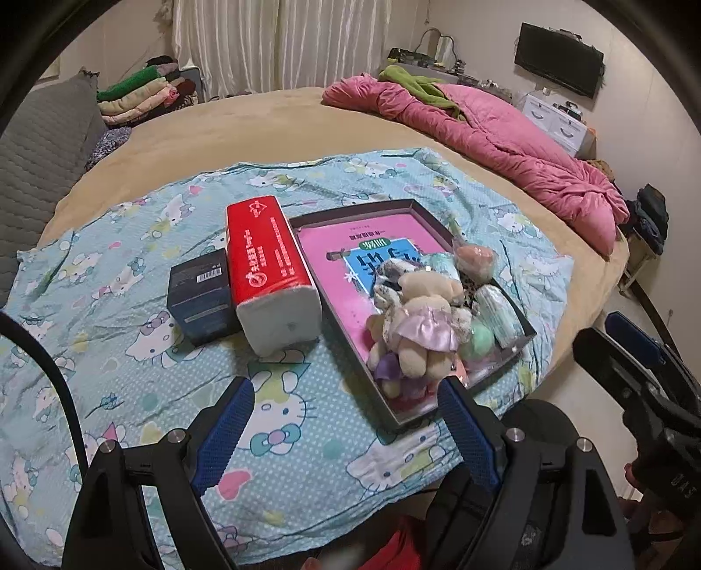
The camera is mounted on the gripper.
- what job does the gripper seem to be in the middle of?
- it seems to be sorting or packing small items on the bed, though nothing is being held right now.
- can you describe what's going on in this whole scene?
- it's a bedroom seen from above a bed, with a light blue cartoon-print sheet spread over a tan cover. on the sheet are a red package, a small dark box and a shallow tray holding stuffed toys and other small things. behind them are a rumpled pink quilt, a stack of folded fabric, pale curtains and a tv on the wall.
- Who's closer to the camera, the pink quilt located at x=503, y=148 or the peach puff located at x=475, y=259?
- the peach puff
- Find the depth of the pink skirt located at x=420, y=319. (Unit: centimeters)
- 20.8 cm
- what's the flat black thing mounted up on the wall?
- it looks like a flat-screen tv.
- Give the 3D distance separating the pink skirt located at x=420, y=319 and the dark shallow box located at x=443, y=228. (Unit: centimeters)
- 24.5 cm
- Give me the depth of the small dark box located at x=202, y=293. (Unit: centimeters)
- 24.1 cm
